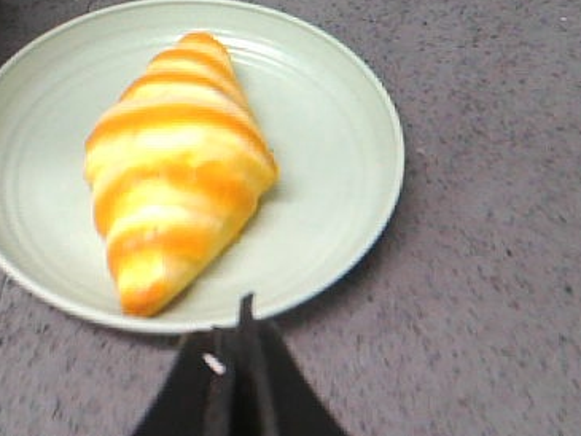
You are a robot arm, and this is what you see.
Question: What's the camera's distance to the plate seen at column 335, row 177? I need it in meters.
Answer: 0.363

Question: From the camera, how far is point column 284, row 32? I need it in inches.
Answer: 15.8

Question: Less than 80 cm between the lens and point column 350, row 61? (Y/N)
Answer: Y

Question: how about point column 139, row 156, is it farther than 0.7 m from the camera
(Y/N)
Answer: N

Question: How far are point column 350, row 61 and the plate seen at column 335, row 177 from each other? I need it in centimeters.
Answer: 6.2

